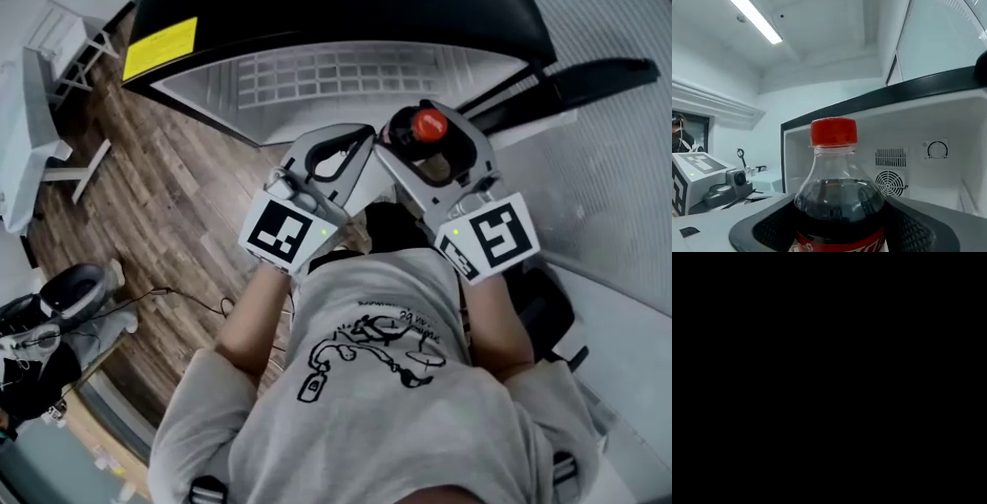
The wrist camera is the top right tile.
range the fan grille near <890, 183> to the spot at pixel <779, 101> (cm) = 272.3
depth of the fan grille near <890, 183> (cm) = 28.4
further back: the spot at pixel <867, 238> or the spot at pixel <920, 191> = spot at pixel <920, 191>
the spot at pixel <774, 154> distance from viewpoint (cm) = 247.9
